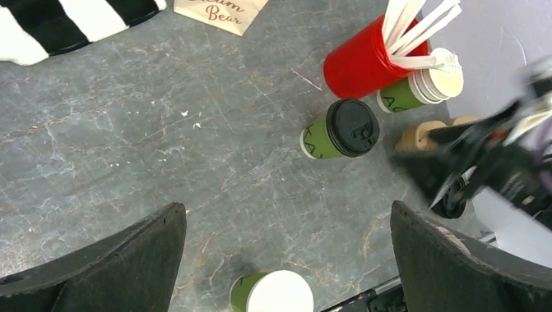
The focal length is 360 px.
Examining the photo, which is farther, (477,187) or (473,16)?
(473,16)

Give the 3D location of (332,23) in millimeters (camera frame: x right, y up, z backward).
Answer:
(112, 259, -696)

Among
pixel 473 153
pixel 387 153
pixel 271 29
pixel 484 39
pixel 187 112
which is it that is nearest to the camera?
pixel 473 153

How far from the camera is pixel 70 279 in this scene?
76 mm

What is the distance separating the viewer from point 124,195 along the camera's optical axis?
47.5 cm

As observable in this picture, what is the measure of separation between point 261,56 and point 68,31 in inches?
10.98

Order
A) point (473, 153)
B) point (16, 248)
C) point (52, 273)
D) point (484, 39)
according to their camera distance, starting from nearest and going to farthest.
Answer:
point (52, 273), point (473, 153), point (16, 248), point (484, 39)

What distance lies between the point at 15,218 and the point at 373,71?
1.727ft

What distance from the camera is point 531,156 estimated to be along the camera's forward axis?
324 millimetres

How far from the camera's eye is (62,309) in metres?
0.07

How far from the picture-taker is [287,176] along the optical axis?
588 millimetres

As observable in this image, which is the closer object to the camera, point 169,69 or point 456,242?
point 456,242

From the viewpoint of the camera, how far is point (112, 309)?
0.09m

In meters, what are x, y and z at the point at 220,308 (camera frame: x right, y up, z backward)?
(-0.078, -0.217, -0.501)

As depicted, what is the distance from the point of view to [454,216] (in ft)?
2.34

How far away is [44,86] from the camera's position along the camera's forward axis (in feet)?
1.50

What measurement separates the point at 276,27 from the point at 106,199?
396 millimetres

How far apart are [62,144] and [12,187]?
7.1 centimetres

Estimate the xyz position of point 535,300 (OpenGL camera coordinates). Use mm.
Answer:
(45, -25, -58)

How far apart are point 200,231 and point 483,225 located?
680 millimetres

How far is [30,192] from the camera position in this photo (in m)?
0.43

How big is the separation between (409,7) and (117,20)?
1.415ft

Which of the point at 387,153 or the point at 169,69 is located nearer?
the point at 169,69
